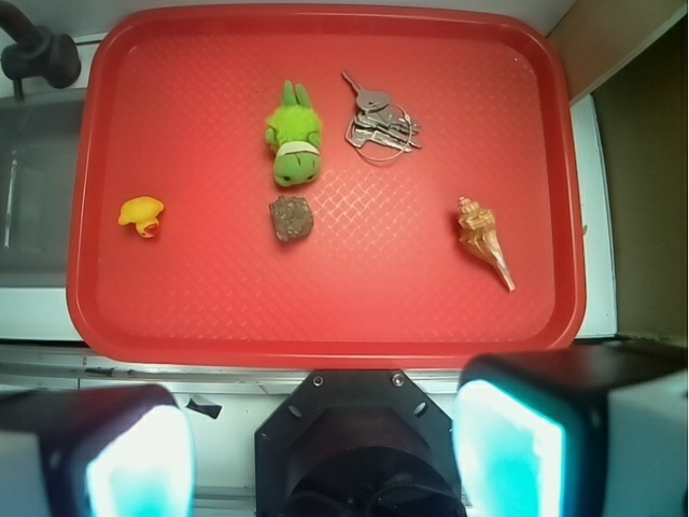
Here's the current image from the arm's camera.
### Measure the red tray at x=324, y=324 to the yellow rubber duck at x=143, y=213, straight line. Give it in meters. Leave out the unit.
0.16

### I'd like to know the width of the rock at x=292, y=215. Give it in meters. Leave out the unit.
0.03

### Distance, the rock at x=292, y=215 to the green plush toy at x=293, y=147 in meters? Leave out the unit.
0.05

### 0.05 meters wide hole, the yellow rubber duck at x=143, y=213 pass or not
Yes

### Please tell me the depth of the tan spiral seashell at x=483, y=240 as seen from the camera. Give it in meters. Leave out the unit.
0.27

